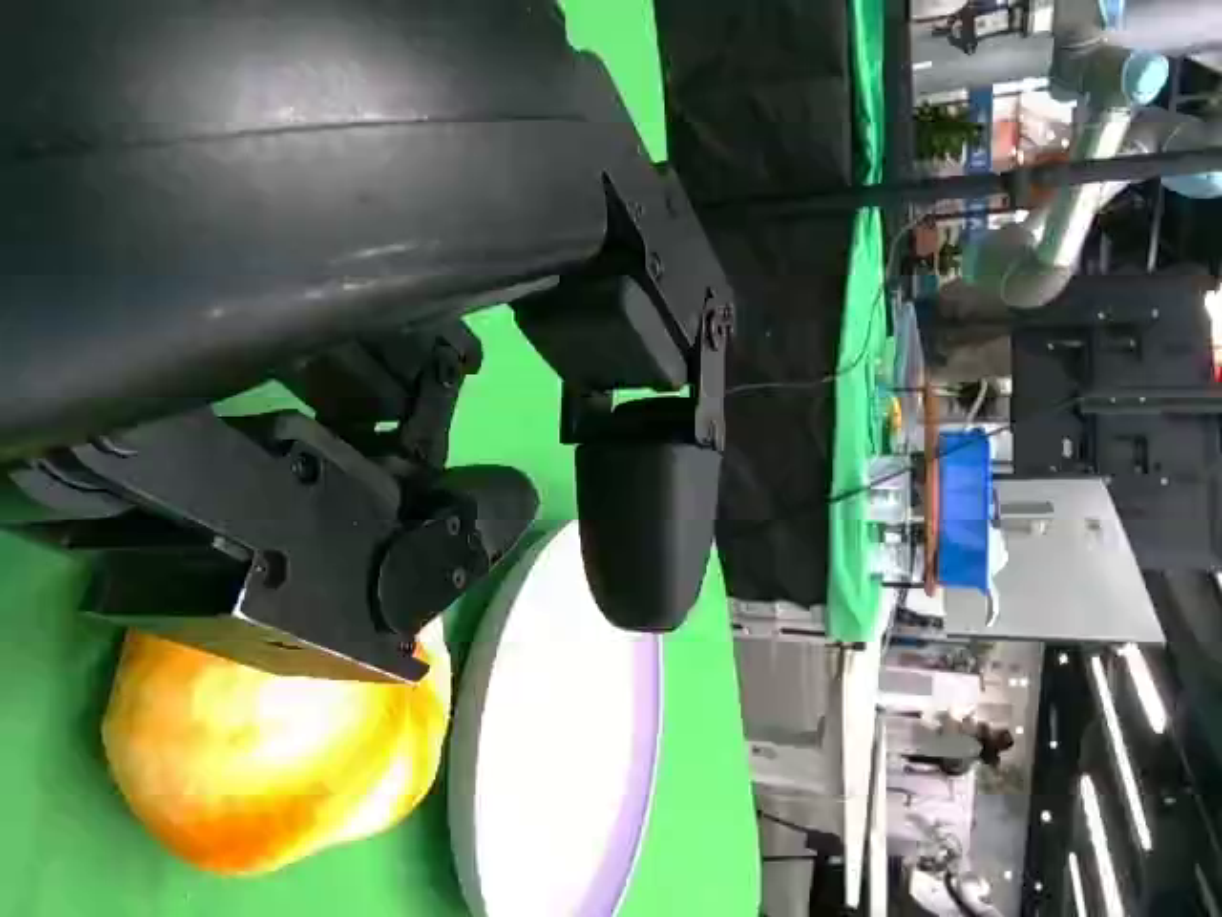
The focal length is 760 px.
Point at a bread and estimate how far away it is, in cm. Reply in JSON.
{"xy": [247, 763], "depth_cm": 15.4}
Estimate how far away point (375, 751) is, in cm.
17.5
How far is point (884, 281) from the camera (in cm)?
111.8
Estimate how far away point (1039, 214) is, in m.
1.517
